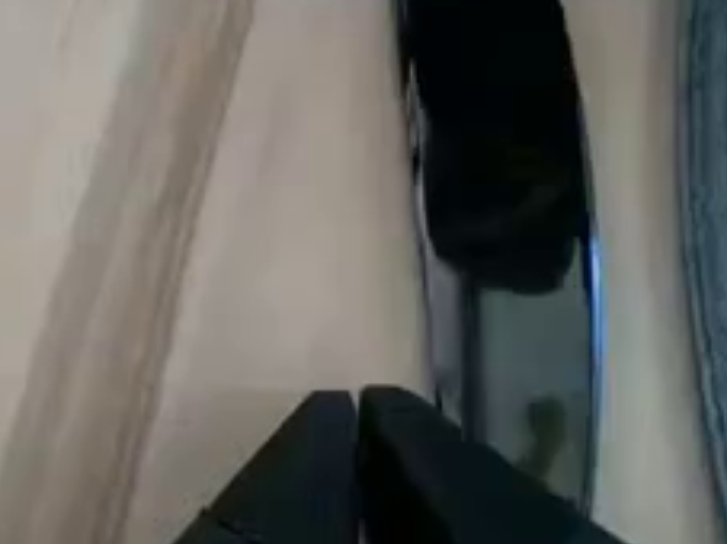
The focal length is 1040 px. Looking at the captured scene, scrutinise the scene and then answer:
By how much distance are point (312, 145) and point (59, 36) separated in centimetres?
3.0

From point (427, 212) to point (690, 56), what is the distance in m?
0.036

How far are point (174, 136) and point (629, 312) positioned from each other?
51 millimetres

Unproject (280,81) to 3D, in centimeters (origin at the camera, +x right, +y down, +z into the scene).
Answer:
(-0.9, -2.0, 11.0)

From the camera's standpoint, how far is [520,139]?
11.2cm

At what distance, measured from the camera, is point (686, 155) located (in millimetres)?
118

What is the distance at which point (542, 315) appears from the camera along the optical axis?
11.1 centimetres

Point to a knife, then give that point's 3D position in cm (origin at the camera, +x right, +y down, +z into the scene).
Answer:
[501,283], at (1.4, 0.1, 11.0)

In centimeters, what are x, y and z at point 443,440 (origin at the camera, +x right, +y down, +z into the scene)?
(0.7, 1.4, 9.1)

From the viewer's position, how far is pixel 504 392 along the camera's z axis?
0.109m

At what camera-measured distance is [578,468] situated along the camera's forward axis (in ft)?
0.354

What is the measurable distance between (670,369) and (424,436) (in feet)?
0.113

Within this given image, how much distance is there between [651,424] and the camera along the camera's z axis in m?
0.111

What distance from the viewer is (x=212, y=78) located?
0.358ft

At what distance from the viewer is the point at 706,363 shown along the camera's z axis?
0.113 m
